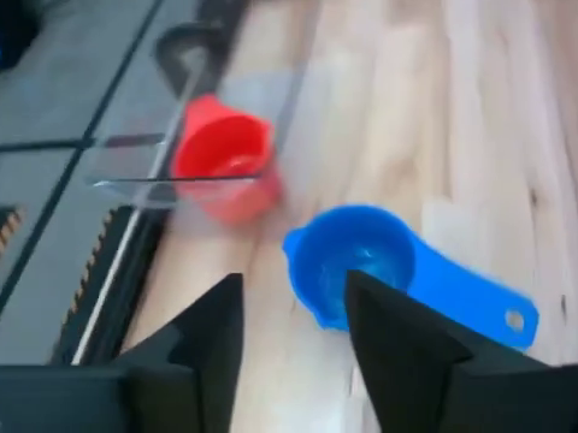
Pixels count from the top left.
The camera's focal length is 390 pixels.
[request] Suppose the wrist-camera picture is spun 180 degrees. Of the red cup at x=219, y=154 or the blue measuring cup at x=355, y=257, which ends up closer to the image's top?
[reply] the blue measuring cup
[request] If the red cup at x=219, y=154 were turned to face toward the blue measuring cup at x=355, y=257, which way would it face in the image, left or right?
[reply] right
[request] Would the left-right distance between the red cup at x=219, y=154 and the blue measuring cup at x=355, y=257 start shrinking if the red cup at x=219, y=154 rolled toward the right of the picture?
[reply] yes
